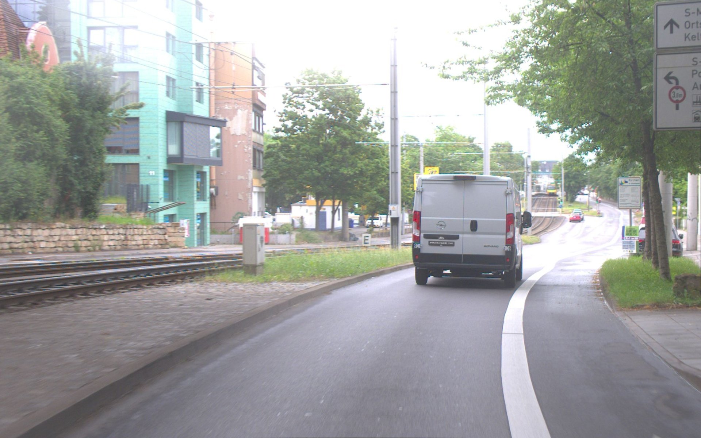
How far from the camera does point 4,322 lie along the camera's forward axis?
14938 mm

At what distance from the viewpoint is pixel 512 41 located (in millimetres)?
25525

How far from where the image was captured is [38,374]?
9.93 m

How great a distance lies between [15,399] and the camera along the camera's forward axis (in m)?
8.71

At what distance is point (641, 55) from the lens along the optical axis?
23334 millimetres

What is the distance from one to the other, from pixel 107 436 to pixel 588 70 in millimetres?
19353

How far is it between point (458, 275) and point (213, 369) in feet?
46.2

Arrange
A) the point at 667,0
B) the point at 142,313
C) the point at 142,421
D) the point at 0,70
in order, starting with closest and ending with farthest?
the point at 142,421
the point at 142,313
the point at 667,0
the point at 0,70

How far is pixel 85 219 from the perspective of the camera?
57.7 m

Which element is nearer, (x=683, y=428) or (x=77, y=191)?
(x=683, y=428)

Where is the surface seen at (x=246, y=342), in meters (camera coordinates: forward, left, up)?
(13.42, 1.08, -1.36)

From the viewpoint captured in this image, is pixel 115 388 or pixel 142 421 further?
pixel 115 388

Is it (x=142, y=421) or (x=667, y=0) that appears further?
(x=667, y=0)

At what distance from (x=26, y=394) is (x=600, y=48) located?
18.1 meters

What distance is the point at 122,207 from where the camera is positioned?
7169 cm

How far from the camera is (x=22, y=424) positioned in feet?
25.2

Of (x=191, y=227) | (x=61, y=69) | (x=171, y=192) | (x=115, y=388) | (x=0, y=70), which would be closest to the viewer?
(x=115, y=388)

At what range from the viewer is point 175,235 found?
67836mm

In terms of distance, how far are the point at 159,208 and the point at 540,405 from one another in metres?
70.9

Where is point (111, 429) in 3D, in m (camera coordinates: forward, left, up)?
(8.15, 1.54, -1.39)

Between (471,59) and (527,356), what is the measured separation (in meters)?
14.1

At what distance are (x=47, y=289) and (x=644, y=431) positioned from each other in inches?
625

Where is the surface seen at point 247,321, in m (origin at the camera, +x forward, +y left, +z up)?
(14.61, 1.17, -1.24)
